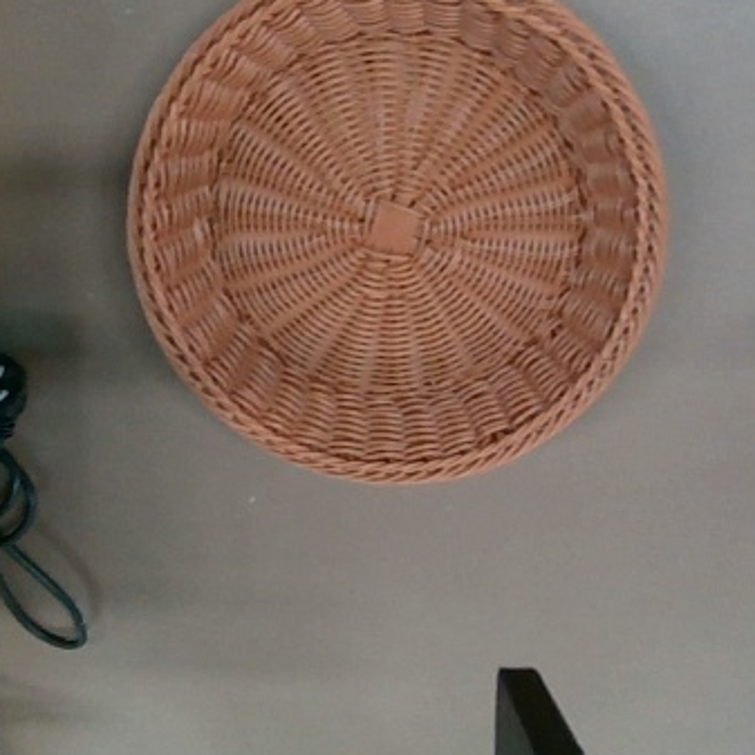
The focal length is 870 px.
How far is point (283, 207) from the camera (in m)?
0.517
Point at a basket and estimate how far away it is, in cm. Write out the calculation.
Pixel: (399, 191)
Endpoints: (131, 217), (664, 217)
Apparent size = 664 - 131 = 533 px
Real size ≈ 28.9 cm
Distance = focal length * real size / apparent size = 870 * 28.9 / 533 = 47.2 cm
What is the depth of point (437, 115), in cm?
49.3
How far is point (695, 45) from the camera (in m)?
0.486
